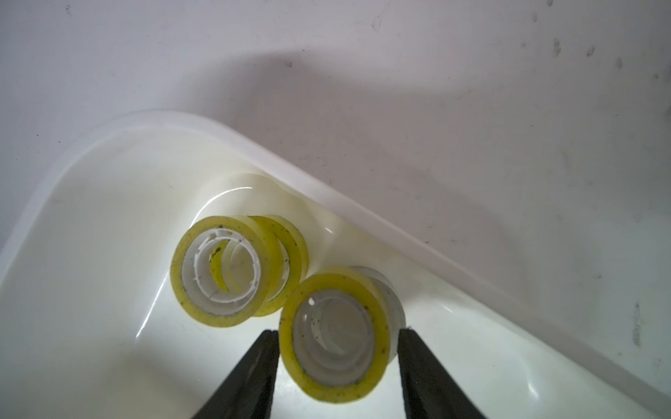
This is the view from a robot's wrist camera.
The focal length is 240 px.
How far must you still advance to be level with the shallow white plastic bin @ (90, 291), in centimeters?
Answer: 1.6 cm
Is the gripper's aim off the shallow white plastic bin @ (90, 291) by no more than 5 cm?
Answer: no
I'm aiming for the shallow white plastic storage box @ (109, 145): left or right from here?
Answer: left
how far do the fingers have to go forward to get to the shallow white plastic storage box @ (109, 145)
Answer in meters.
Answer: 0.015 m
